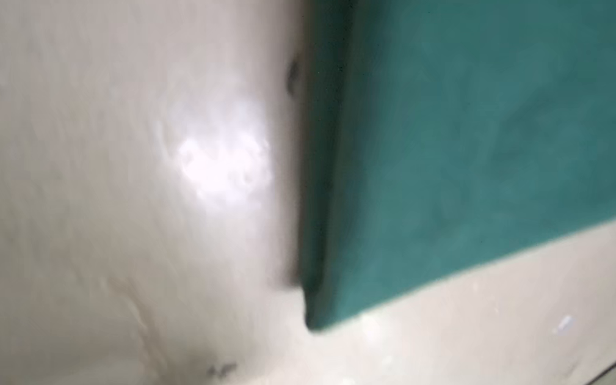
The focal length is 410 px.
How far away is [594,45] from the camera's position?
0.078 metres

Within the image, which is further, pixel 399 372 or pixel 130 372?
pixel 399 372

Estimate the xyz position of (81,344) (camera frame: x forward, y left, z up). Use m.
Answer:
(0.072, 0.043, -0.027)

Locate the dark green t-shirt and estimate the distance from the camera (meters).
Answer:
[587,88], 0.083 meters

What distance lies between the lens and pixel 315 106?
7.1cm

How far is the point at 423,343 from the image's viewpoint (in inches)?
5.44

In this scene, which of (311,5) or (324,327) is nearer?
(311,5)

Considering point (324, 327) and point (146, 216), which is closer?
point (146, 216)

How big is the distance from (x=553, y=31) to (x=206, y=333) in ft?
0.271

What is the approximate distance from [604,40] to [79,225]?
9.4 centimetres

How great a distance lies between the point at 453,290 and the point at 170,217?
0.303 ft

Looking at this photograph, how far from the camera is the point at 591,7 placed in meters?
0.074

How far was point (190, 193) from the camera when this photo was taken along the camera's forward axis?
0.226ft

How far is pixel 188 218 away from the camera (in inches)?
2.80

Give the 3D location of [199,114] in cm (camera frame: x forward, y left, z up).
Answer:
(6.3, 1.7, 1.1)

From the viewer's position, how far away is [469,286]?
0.131 meters

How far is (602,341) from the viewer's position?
9.46 inches

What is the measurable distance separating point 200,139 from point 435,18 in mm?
39
